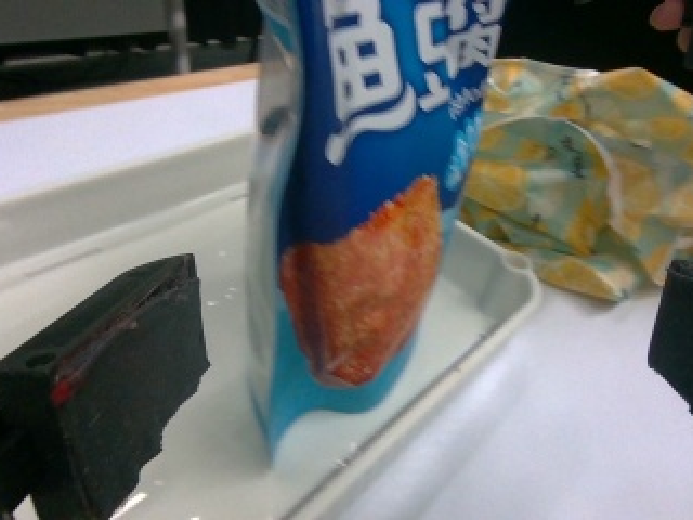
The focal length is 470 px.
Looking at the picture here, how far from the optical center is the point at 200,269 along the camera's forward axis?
0.852ft

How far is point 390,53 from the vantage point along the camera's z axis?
0.123m

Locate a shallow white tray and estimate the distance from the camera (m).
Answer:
(499, 282), 0.243 m

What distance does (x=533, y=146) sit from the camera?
25.8 centimetres

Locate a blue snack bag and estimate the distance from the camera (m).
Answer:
[369,217], 0.134 m

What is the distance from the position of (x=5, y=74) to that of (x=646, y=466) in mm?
2228

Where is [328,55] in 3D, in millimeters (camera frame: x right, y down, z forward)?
(-4, -44, 102)

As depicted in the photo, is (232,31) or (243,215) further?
(232,31)

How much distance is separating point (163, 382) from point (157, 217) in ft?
0.730

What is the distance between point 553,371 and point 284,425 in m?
0.138

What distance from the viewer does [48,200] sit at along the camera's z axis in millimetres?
239

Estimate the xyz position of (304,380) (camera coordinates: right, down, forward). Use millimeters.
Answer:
(-15, 43, 170)

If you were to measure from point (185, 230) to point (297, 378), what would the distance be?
0.150 meters

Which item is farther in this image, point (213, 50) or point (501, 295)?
point (213, 50)

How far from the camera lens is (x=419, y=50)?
0.133 meters

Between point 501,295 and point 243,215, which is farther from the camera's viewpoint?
point 243,215

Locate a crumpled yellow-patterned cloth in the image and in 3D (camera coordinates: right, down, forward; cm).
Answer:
[594, 172], at (13.2, -4.7, 23.9)

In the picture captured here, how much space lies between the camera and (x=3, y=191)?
0.294 metres

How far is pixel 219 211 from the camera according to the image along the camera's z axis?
0.974ft

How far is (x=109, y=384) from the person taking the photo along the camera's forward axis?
0.220ft
